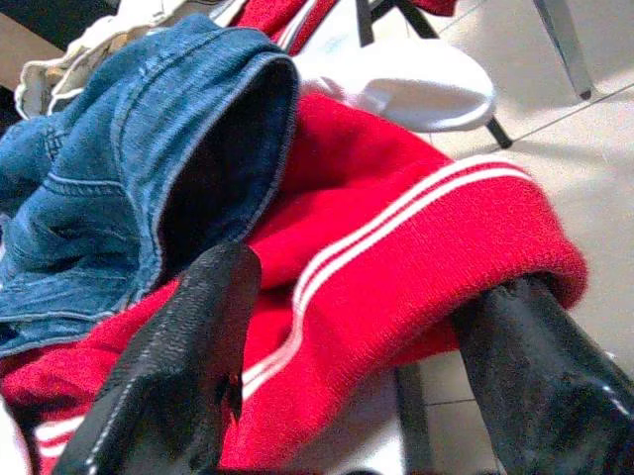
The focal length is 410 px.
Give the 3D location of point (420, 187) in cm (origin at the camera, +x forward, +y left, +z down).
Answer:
(9.1, -2.3, -1.1)

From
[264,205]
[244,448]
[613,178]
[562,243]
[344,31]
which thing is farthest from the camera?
[613,178]

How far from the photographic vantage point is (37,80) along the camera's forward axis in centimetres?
36.0

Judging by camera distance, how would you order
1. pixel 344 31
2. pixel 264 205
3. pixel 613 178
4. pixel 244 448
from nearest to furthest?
pixel 244 448, pixel 264 205, pixel 344 31, pixel 613 178

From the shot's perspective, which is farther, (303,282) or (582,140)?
(582,140)

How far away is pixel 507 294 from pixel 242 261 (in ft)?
0.18

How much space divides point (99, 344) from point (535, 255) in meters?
0.15

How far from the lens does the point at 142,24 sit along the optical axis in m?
0.33

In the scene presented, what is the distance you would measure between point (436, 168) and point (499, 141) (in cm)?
90.0

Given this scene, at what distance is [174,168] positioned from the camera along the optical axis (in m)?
0.13

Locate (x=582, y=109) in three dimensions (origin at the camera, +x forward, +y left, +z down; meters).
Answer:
(0.823, -0.544, -0.264)

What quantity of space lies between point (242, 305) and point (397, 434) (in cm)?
5.8

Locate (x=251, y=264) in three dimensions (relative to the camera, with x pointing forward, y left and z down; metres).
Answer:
(0.097, 0.017, 0.007)

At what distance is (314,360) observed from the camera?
10.4 centimetres

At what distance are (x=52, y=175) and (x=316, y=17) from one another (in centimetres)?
18.0

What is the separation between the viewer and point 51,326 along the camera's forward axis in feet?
0.59

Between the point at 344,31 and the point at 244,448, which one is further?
the point at 344,31

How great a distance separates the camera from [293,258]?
0.13 metres

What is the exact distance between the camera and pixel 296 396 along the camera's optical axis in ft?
0.36

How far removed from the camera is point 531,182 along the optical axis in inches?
3.33

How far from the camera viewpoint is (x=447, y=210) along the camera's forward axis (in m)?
0.08
